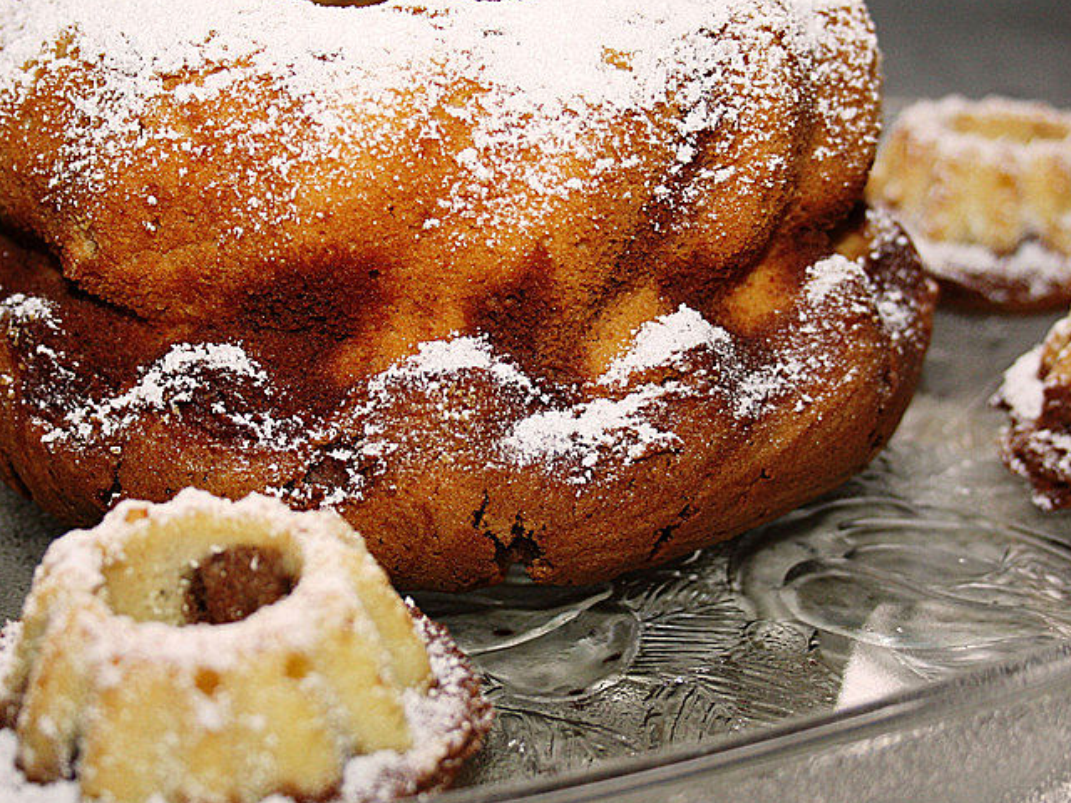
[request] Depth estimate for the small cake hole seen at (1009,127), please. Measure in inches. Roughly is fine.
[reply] The depth is 26 in.
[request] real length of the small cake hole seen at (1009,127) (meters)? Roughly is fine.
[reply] It measures roughly 0.03 m.
